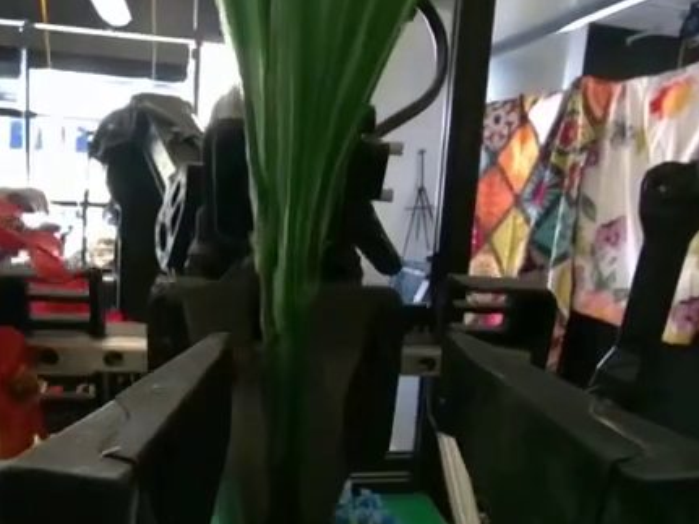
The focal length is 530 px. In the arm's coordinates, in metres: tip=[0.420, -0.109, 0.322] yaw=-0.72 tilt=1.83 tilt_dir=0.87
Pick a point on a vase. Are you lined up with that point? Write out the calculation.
Vase: pixel (336, 385)
Spot straight below the gripper: (328, 470)
Offset right in the image ≈ 0.002 m
Offset up in the image ≈ 0.013 m
Image right, in the arm's axes = (cos(yaw), sin(yaw)) = (cos(-0.72), sin(-0.72)) = (0.752, -0.659)
Image up, in the arm's axes = (-sin(yaw), cos(yaw)) = (0.659, 0.752)
Move = offset right * image right + offset up * image up = 0.002 * (0.752, -0.659) + 0.013 * (0.659, 0.752) = (0.010, 0.008) m
New position = tip + move = (0.420, -0.109) + (0.010, 0.008) = (0.430, -0.101) m
Distance to move = sqrt(0.010^2 + 0.008^2) = 0.013 m
Lined up (within 0.02 m)? 0.013 < 0.02, so yes
